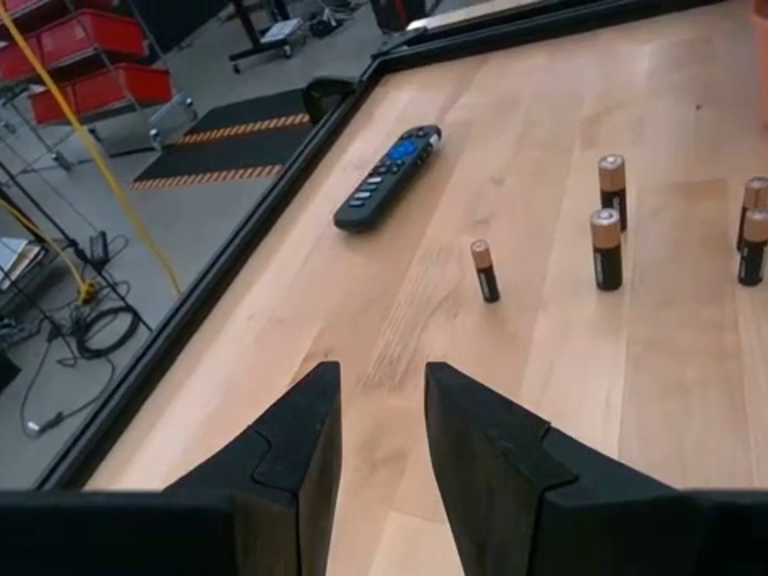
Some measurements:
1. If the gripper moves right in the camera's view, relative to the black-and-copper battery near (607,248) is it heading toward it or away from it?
toward it
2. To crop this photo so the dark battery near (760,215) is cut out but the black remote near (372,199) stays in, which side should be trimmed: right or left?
right
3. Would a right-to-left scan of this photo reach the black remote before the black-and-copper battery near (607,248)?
no
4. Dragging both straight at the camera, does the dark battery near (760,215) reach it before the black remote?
yes
